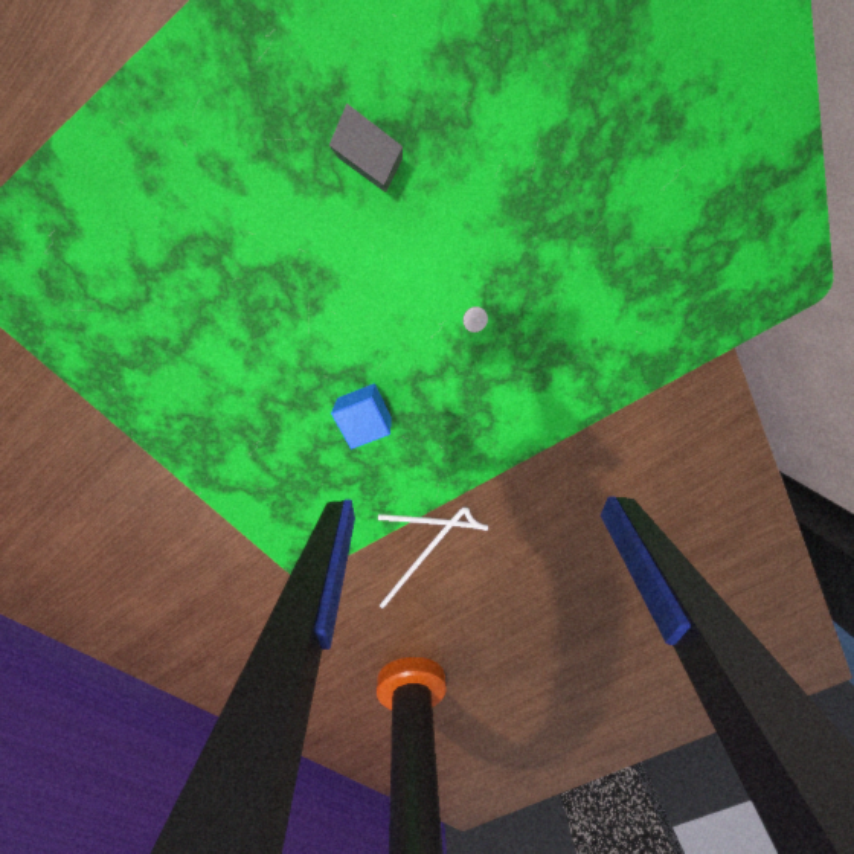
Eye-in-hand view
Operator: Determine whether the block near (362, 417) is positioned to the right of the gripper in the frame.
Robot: No
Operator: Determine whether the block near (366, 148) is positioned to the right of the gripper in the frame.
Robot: No
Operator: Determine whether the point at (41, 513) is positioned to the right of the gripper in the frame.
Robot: No
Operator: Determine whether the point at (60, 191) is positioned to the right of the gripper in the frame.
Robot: No
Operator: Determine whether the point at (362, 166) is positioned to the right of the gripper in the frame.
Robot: No
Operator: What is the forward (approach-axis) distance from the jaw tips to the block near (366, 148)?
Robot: About 185 mm along the axis.
